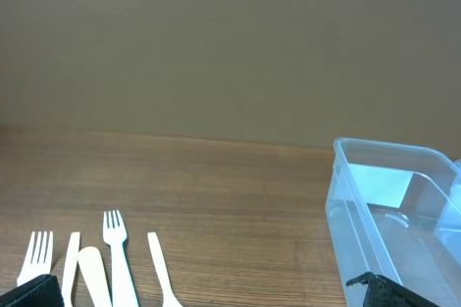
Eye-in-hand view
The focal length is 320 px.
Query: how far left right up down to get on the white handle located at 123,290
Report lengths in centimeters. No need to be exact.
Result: It needs 8 centimeters to the left and 15 centimeters down.
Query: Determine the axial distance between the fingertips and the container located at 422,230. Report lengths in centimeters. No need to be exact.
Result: Approx. 27 centimeters.
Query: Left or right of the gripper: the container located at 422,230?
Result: Hmm, right.
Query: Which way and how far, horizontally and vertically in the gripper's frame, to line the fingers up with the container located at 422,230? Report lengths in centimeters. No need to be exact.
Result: The in-plane displacement from the gripper axis to the container located at 422,230 amounts to 27 centimeters to the right and 17 centimeters down.
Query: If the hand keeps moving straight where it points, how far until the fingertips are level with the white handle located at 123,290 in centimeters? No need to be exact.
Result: About 15 centimeters along the axis.
